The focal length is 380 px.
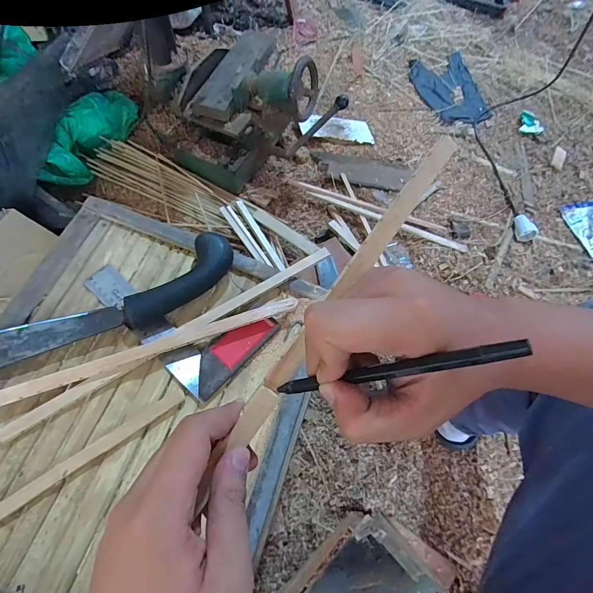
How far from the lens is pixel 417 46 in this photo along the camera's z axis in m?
1.302

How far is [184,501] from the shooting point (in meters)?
0.177

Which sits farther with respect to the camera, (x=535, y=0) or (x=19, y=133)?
(x=535, y=0)

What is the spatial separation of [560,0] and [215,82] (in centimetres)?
159.8

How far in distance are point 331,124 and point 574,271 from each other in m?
0.723

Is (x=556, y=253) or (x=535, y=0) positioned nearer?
(x=556, y=253)

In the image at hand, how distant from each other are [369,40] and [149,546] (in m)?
1.539

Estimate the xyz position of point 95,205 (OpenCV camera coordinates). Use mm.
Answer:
(-253, -115, 476)

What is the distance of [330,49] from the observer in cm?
124.4

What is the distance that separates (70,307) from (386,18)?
1493 mm

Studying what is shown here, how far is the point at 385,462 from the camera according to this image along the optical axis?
2.374ft

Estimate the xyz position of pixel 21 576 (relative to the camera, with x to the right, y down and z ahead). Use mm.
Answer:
(-233, 237, 320)

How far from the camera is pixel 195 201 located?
34.52 inches

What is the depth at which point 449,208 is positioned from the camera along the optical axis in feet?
3.317

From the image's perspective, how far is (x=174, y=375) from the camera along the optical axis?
40.9 cm

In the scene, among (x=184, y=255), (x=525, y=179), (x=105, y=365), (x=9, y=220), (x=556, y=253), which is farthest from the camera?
(x=525, y=179)

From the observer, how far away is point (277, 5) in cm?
130.7

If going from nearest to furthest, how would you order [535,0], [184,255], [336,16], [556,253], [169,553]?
1. [169,553]
2. [184,255]
3. [556,253]
4. [336,16]
5. [535,0]

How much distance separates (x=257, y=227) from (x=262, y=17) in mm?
803

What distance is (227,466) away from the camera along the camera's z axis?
21.1cm

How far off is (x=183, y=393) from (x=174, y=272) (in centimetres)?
14.8

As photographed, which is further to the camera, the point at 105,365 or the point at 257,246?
the point at 257,246

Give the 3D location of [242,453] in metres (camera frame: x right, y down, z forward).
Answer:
(-0.031, 0.092, 0.220)
